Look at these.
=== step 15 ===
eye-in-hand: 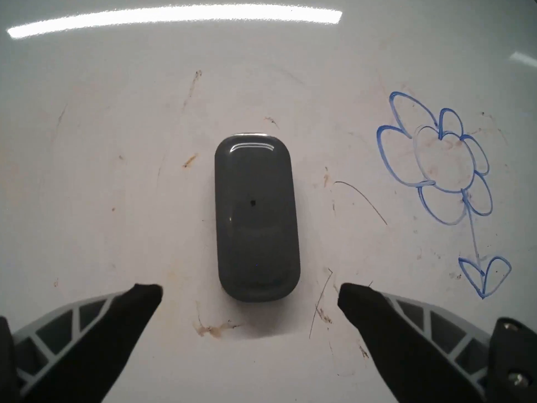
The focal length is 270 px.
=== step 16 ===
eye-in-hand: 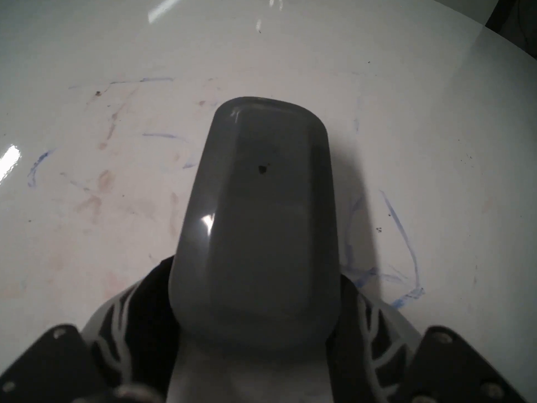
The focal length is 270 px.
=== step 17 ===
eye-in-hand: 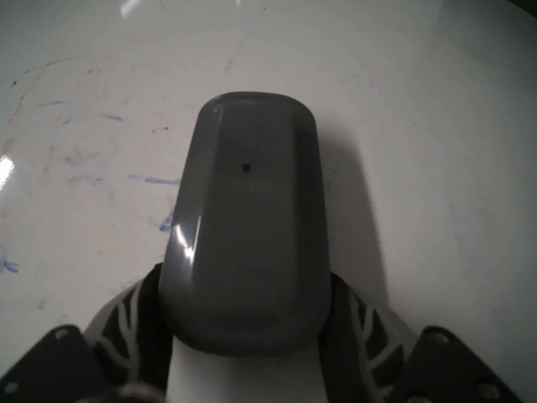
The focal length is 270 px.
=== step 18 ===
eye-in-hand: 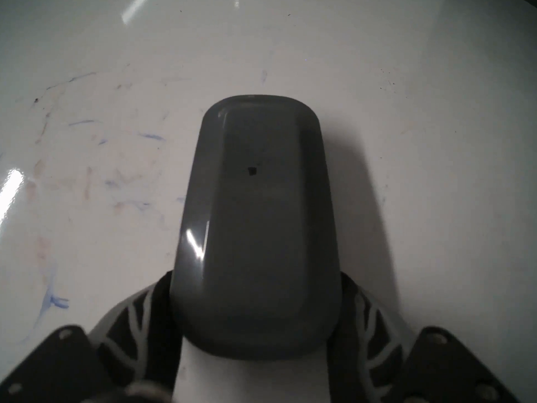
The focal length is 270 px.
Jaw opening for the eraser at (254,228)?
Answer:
0.060 m.
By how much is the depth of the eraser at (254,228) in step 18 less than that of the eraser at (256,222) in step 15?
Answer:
0.098 m.
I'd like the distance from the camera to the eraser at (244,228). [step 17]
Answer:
0.097 m.
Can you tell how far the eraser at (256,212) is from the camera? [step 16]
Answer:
0.099 m.
